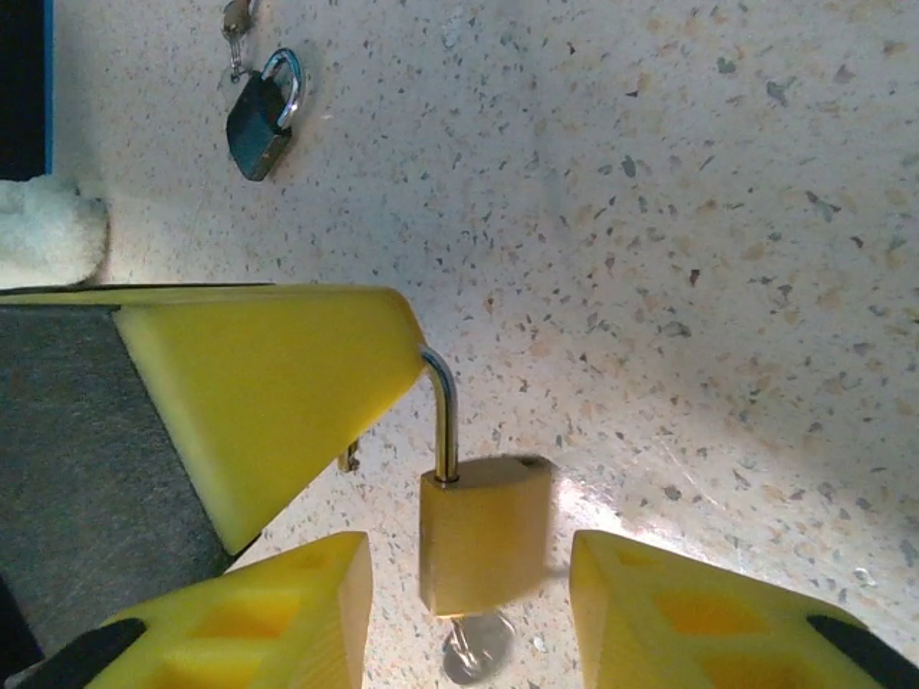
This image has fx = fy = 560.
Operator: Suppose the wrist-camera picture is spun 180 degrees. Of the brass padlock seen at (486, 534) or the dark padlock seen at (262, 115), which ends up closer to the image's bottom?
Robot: The dark padlock
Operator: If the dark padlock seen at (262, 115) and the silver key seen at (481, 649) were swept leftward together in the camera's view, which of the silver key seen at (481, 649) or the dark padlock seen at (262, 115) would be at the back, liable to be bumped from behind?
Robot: The silver key
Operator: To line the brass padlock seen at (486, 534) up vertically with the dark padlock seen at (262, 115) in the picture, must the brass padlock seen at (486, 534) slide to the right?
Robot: No
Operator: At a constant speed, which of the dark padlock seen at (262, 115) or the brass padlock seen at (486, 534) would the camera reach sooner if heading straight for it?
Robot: The brass padlock
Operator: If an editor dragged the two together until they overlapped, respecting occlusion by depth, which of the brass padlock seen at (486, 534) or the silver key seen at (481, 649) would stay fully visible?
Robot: The brass padlock
